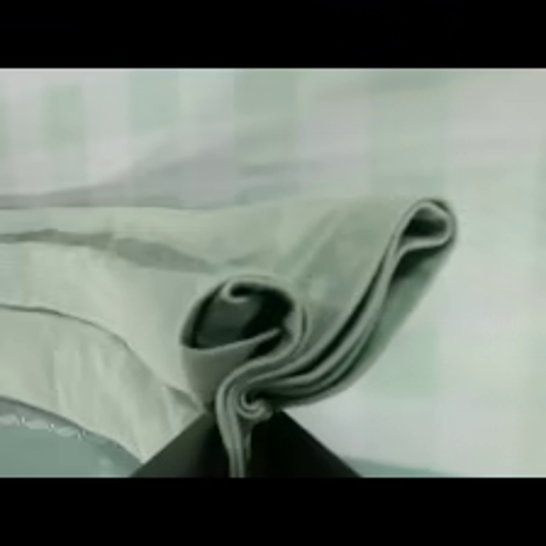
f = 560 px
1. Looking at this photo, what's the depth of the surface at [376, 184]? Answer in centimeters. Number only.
29.7
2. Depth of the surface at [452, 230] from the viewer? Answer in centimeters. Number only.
27.9
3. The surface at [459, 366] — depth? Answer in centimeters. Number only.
29.1
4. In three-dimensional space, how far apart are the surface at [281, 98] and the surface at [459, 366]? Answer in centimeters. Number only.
17.6
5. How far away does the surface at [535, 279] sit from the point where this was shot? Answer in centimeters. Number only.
26.5
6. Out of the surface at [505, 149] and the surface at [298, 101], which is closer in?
surface at [505, 149]
